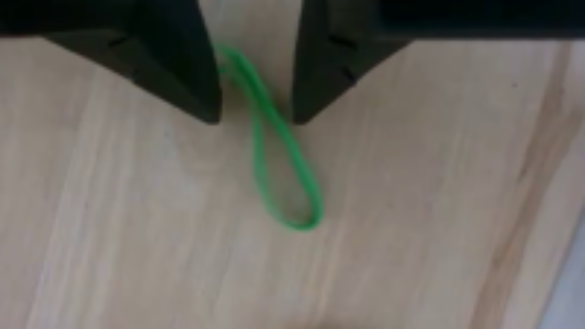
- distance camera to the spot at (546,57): 0.101 m
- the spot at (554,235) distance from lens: 0.101 m
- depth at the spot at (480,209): 0.102 m
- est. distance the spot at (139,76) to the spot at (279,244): 0.060 m
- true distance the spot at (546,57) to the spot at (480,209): 0.048 m
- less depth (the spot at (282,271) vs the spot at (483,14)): the spot at (483,14)
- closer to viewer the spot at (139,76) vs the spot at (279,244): the spot at (139,76)
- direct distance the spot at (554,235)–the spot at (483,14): 0.095 m
